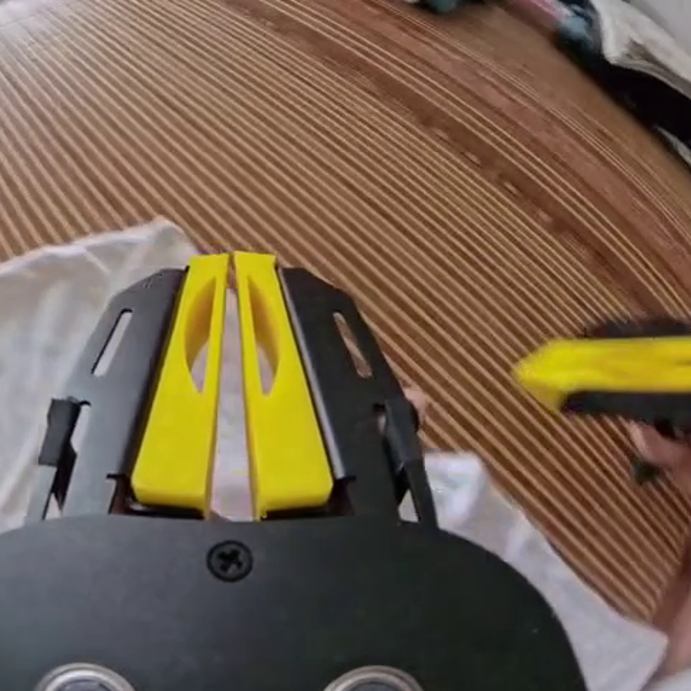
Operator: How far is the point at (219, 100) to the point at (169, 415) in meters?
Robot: 0.349
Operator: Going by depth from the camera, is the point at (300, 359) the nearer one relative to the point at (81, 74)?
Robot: yes
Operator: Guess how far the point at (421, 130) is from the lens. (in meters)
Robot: 0.378
